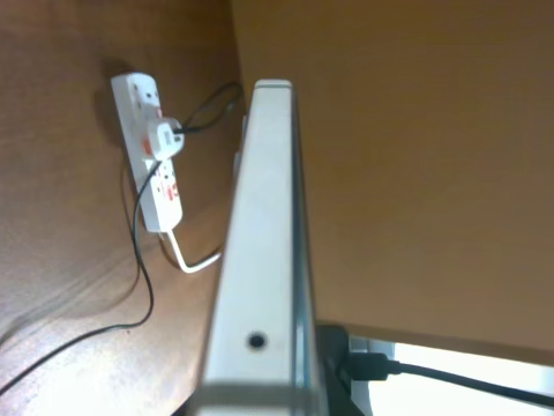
The real-world distance between pixel (x=444, y=282) and pixel (x=359, y=277) is approximately 7.2 inches.
The z-distance from the camera to pixel (x=332, y=261) is 34.8 inches.
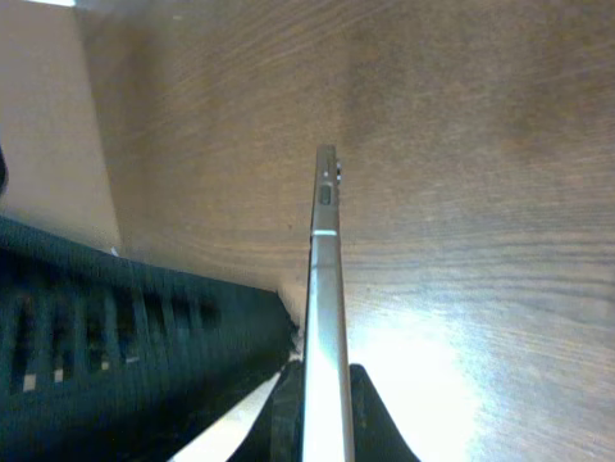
The real-world distance between pixel (x=260, y=26) and pixel (x=525, y=203) is approximately 9.6 inches.
The z-distance from the camera to pixel (x=525, y=203) is 7.5 inches.
